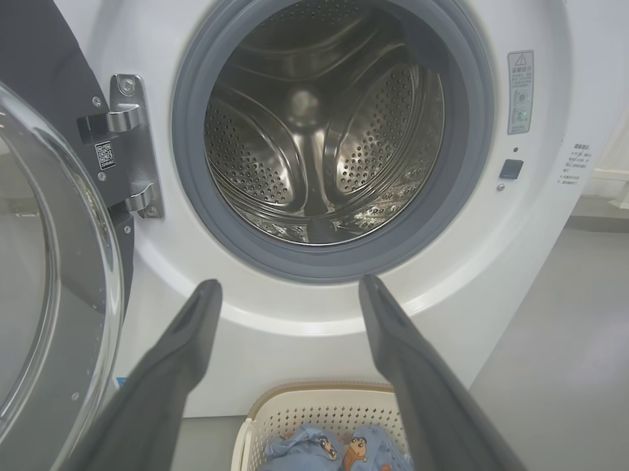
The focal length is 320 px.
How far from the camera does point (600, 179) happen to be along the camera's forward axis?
1.460m

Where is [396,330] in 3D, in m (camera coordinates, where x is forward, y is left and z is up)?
(0.079, -0.020, -0.024)

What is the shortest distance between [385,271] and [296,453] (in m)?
0.269

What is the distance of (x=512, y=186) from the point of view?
39.2 centimetres

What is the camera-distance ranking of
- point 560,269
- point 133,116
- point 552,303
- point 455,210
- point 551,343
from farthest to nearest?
point 560,269
point 552,303
point 551,343
point 455,210
point 133,116

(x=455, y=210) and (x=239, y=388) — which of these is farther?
(x=239, y=388)

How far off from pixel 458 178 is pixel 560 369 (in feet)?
2.106

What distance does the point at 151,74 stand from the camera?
0.284m

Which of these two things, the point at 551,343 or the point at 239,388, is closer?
the point at 239,388

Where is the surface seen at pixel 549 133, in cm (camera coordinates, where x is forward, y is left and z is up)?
(35.8, -25.1, 10.9)

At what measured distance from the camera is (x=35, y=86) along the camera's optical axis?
18.7 centimetres

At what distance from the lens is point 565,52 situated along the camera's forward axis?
0.313m

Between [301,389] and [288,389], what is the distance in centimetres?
1.9

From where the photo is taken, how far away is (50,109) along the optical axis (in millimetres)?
200

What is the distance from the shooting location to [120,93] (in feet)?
0.923

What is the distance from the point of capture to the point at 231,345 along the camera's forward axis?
430mm

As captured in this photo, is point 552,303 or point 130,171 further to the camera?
point 552,303

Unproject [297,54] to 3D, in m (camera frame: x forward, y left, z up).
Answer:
(0.575, 0.030, 0.314)

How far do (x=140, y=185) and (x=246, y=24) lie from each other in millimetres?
178

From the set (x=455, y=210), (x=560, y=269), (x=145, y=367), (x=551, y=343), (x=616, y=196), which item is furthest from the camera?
(x=616, y=196)

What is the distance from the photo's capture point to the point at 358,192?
728 millimetres

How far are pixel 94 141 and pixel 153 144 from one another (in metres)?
0.071

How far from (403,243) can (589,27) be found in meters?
0.269
